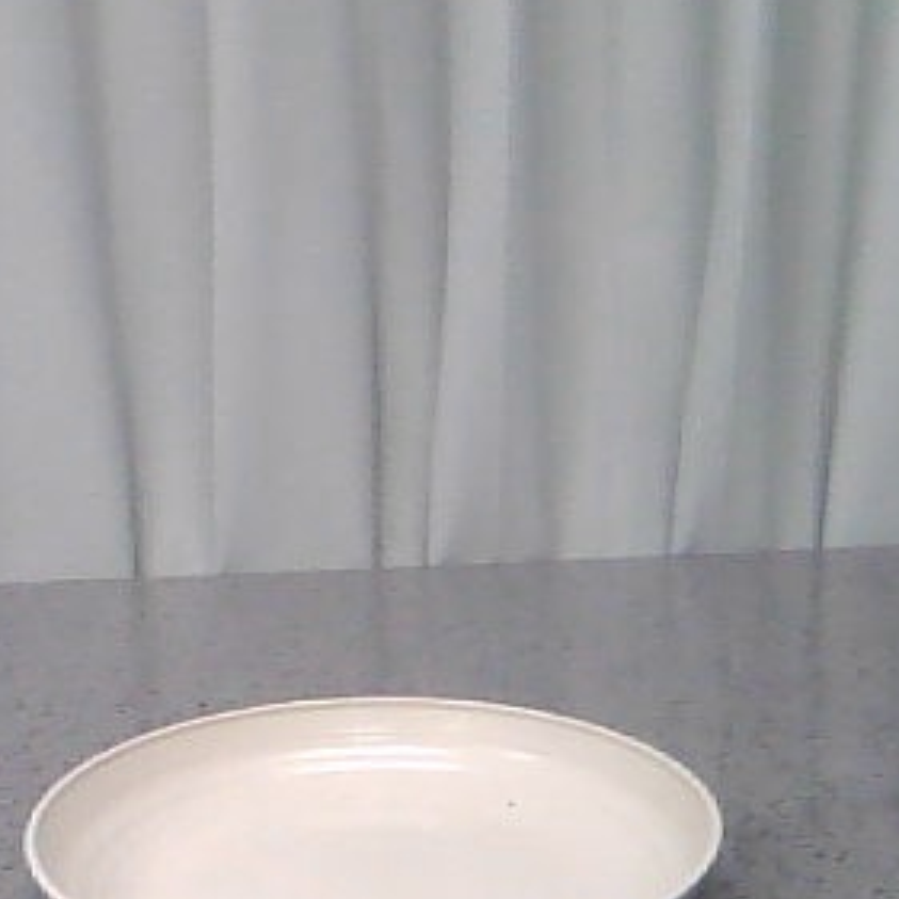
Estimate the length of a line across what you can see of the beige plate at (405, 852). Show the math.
True size ≈ 18.8 cm
Endpoints: (26, 844), (711, 860)
Size in the image = √((711 − 26)² + (860 − 844)²) = 685 px
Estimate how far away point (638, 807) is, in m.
0.484
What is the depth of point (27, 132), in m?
0.780
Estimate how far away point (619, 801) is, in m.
0.492
